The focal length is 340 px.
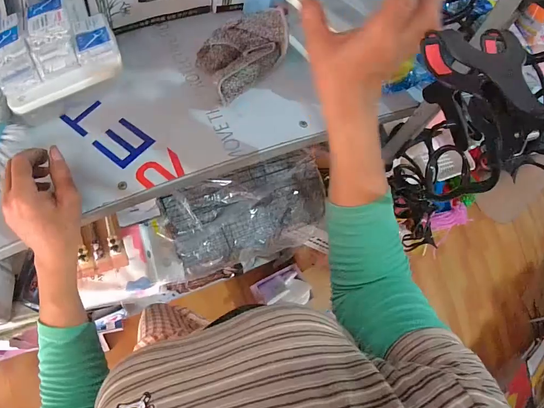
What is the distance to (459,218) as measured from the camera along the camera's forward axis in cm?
121.4

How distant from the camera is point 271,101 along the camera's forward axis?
1.406 feet

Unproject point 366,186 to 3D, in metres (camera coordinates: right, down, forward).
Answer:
(0.092, -0.018, 0.318)

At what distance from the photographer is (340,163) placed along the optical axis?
0.305 meters

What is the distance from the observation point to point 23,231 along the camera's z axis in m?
0.257

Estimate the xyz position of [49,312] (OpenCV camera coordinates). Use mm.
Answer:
(-228, 112, 281)

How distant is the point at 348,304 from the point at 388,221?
96 millimetres

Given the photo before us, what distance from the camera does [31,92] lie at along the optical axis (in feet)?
1.021

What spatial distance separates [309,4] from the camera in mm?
242

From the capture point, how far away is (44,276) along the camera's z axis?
279 millimetres

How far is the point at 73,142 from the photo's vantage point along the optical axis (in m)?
0.350

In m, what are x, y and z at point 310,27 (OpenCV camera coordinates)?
(0.038, -0.141, 0.244)

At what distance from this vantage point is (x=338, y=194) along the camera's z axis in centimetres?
32.6
